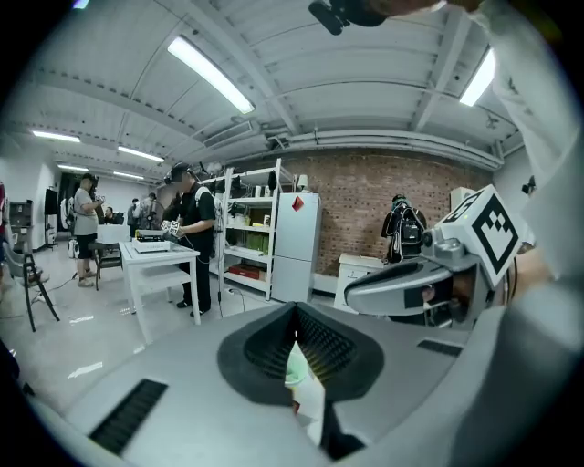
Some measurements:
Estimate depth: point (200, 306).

4.3 ft

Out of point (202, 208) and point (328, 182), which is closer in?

point (202, 208)

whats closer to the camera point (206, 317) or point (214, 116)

point (206, 317)

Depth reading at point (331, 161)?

7.0 ft

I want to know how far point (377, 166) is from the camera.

6.2 ft

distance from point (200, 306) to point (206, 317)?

0.5 ft

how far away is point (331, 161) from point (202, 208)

6.8 ft

